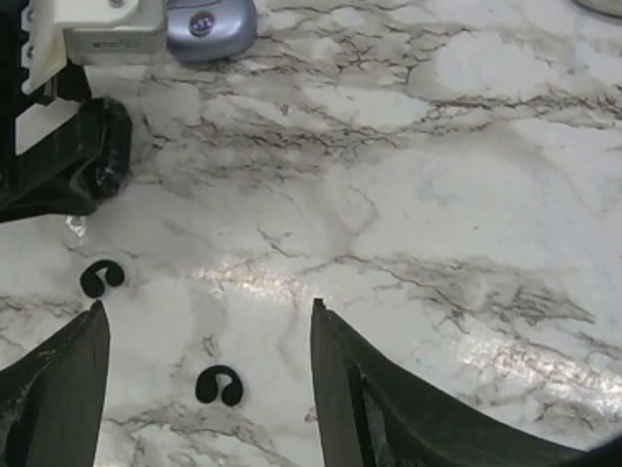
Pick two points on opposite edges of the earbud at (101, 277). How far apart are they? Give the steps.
True size ~ 2.6 cm
Opposite edges: (82, 289), (120, 266)
Size in the image = sqrt((120 - 82)**2 + (289 - 266)**2) = 44 px
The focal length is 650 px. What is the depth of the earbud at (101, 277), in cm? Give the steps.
Depth = focal length * true size / size in the image = 650 * 2.6 / 44 = 38.4 cm
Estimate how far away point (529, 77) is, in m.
0.37
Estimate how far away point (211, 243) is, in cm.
38.7
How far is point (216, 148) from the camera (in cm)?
40.3
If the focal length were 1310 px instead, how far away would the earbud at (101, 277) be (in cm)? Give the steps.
Depth = focal length * true size / size in the image = 1310 * 2.6 / 44 = 77.4 cm
